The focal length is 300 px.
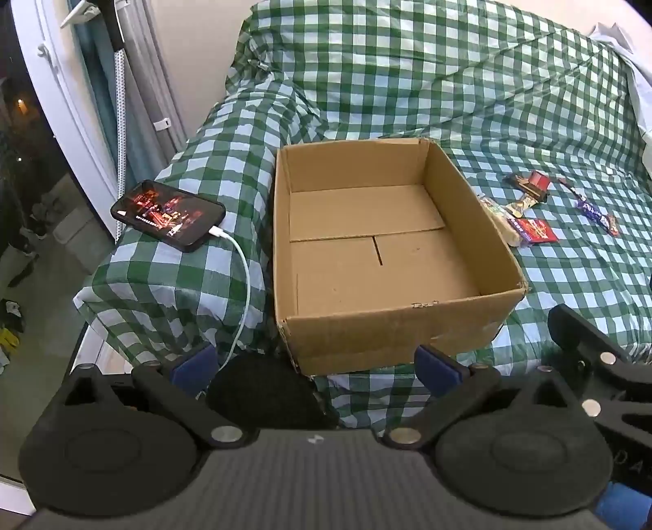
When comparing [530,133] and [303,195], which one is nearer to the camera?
[303,195]

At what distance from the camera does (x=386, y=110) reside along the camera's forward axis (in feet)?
2.316

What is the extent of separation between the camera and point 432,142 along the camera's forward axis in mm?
488

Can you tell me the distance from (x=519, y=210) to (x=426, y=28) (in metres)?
0.519

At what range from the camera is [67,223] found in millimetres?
949

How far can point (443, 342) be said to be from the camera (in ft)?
1.136

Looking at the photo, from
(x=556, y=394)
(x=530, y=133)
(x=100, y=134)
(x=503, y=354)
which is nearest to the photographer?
(x=556, y=394)

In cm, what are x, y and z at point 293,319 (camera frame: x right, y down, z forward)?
(-2.2, 4.4, 28.4)

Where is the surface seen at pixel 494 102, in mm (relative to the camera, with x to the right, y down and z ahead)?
(478, -460, 618)

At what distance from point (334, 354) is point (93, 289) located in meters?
0.300

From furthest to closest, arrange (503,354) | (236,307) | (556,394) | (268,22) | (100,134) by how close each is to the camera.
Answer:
(100,134)
(268,22)
(503,354)
(236,307)
(556,394)

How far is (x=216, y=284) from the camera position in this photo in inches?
12.47

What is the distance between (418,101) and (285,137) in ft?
1.275

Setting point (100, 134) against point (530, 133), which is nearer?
point (530, 133)

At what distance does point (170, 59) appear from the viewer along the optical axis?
2.563ft

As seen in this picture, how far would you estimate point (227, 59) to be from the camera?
0.797 meters

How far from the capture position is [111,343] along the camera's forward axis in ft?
1.126

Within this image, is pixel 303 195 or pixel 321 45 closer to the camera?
pixel 303 195

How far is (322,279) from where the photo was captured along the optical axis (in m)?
0.439

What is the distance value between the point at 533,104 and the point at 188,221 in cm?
91.5

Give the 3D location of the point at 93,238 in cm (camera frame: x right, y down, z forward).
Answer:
(-93.0, -14.2, 100.8)

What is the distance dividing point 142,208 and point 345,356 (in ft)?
1.036

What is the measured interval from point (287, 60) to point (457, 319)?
0.733m
